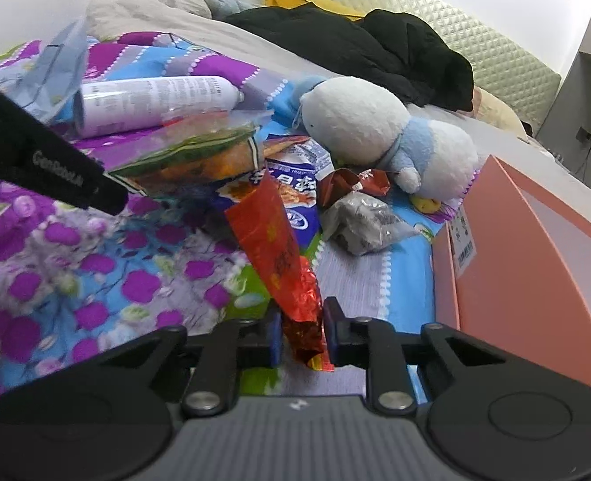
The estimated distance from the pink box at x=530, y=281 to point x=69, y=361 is 240 mm.
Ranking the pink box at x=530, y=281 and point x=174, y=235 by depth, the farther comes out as point x=174, y=235.
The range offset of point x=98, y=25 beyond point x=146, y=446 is 457 mm.
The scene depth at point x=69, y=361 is 125 mm.
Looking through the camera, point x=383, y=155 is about 363 mm away.
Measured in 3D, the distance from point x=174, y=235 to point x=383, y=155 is 251 mm.
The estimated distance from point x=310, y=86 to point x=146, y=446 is 439 mm.
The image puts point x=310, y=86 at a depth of 408 mm.
